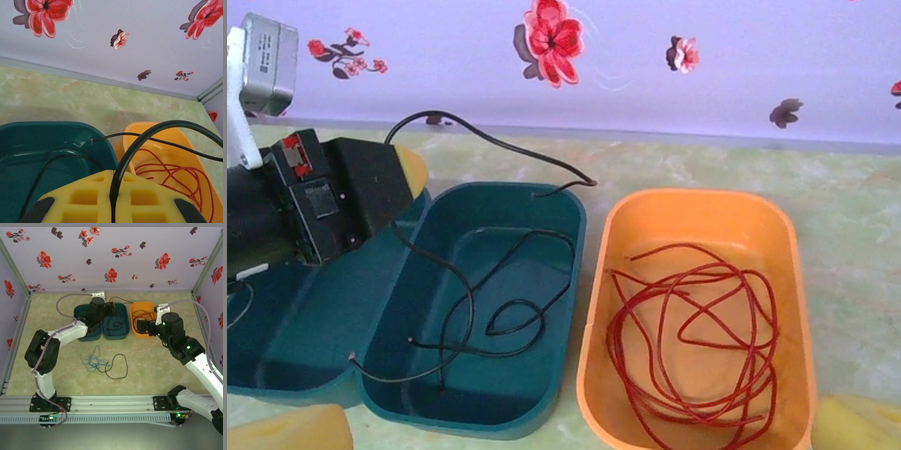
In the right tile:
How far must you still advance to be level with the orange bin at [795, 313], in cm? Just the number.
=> 23.0
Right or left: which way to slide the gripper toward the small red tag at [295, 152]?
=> left
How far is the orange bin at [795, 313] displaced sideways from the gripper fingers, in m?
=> right: 0.170
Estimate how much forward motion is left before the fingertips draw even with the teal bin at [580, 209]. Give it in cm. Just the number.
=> 34.5
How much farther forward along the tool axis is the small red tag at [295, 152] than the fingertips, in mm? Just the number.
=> 157
